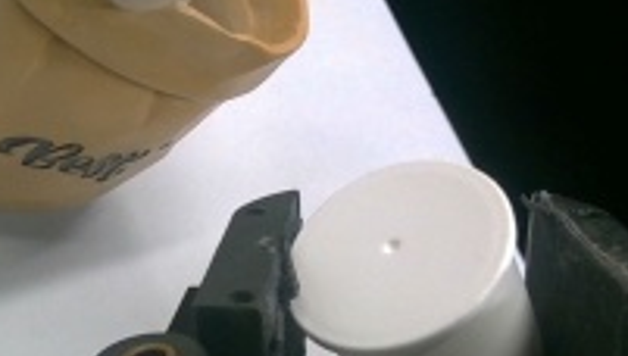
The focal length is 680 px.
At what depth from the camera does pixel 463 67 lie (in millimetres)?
1101

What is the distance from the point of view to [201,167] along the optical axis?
0.239 meters

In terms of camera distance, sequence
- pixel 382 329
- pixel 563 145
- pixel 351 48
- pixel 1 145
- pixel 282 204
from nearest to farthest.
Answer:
pixel 382 329, pixel 282 204, pixel 1 145, pixel 351 48, pixel 563 145

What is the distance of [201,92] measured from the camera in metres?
0.141

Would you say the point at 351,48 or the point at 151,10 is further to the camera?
the point at 351,48

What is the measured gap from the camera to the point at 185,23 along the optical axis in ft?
0.401

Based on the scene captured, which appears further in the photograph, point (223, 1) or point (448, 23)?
point (448, 23)

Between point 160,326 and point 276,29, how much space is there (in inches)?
3.40

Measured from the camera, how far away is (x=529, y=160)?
1.073 m

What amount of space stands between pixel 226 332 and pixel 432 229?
0.035 m

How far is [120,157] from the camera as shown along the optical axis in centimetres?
15.1

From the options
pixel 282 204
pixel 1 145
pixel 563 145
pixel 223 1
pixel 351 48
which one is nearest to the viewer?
pixel 282 204

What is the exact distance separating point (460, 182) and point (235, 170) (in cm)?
16.1

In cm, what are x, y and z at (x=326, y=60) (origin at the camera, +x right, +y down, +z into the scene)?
(0.7, -6.3, 37.4)

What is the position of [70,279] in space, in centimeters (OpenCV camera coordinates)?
(-6.1, 2.6, 17.2)

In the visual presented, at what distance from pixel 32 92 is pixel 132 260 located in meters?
0.077

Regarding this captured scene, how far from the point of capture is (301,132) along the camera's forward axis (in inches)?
12.29

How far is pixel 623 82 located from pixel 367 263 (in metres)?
1.016

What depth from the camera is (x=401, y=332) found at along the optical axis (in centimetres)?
8.4

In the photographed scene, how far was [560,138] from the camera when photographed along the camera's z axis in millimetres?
1044

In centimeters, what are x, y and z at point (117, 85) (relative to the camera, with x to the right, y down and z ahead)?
(-3.6, -1.7, 13.0)
